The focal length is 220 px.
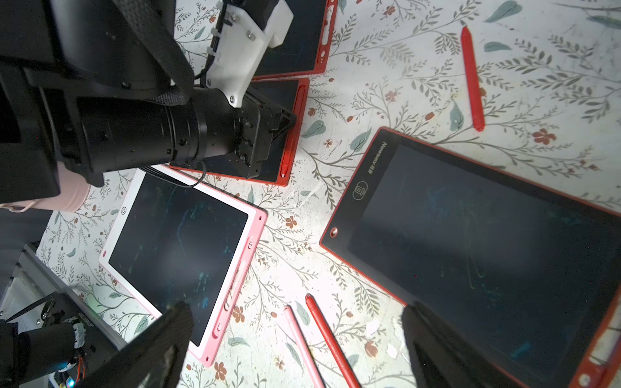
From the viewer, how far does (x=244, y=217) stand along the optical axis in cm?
28.4

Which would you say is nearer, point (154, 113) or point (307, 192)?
point (154, 113)

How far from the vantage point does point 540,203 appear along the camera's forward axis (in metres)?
0.182

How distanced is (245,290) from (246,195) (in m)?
0.112

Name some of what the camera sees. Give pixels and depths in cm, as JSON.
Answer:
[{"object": "pink tablet", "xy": [249, 241], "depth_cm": 27.7}, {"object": "loose red stylus", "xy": [330, 338], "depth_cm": 21.9}, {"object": "pink stylus", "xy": [303, 346], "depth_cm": 22.7}]

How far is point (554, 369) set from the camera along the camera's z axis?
16.0 centimetres

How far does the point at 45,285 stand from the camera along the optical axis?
429 mm

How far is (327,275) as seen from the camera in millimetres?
236

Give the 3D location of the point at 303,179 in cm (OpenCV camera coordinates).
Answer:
(0.3, -1.3, 27.0)

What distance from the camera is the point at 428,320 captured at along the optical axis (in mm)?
81

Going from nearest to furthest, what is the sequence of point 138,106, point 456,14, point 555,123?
point 138,106 → point 555,123 → point 456,14

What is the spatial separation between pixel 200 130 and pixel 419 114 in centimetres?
22.0

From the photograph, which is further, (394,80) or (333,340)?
(394,80)

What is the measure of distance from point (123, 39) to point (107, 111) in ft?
0.147

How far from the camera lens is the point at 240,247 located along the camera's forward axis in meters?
0.277

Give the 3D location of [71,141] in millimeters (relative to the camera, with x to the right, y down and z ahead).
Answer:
(-136, -27, 129)

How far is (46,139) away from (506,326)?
1.073 ft

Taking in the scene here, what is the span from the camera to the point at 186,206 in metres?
0.326
